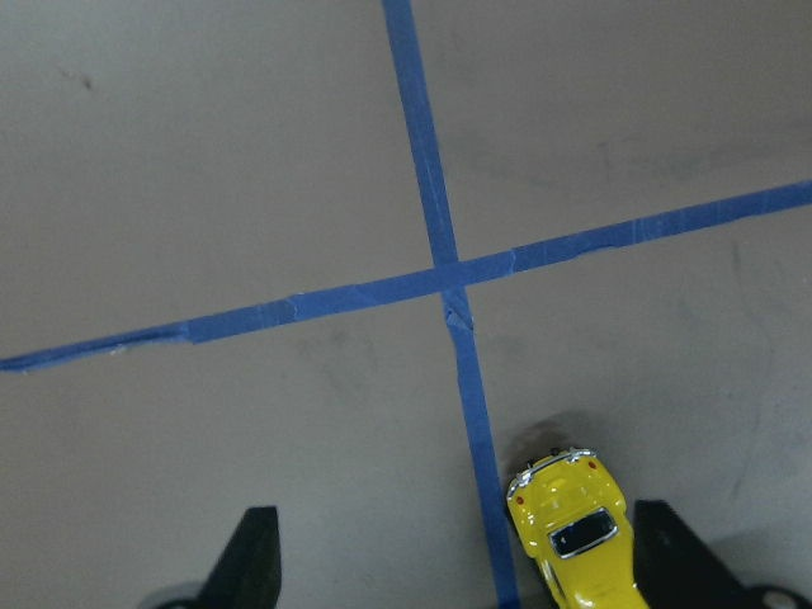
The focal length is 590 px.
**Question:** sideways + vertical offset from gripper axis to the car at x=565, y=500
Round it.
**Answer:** right by 5 centimetres and down by 3 centimetres

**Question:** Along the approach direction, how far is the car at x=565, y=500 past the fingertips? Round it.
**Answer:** 7 centimetres

